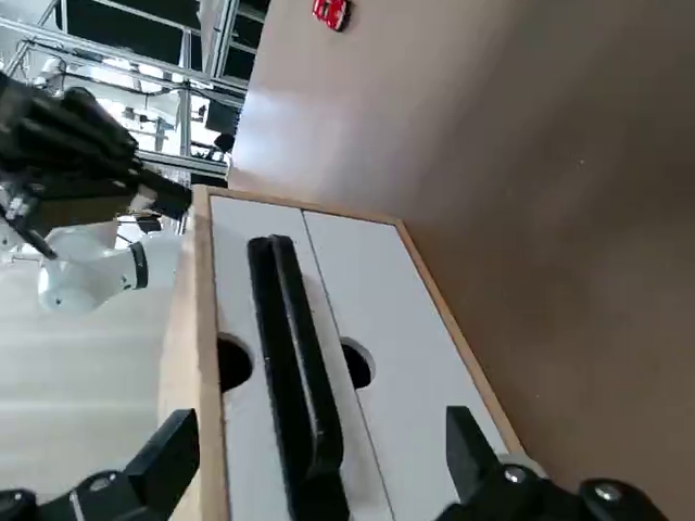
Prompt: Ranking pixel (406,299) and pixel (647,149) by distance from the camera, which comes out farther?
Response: pixel (406,299)

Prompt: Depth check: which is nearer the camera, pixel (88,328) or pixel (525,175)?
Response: pixel (525,175)

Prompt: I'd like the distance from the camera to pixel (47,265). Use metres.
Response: 0.706

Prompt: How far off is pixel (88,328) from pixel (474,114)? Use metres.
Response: 1.517

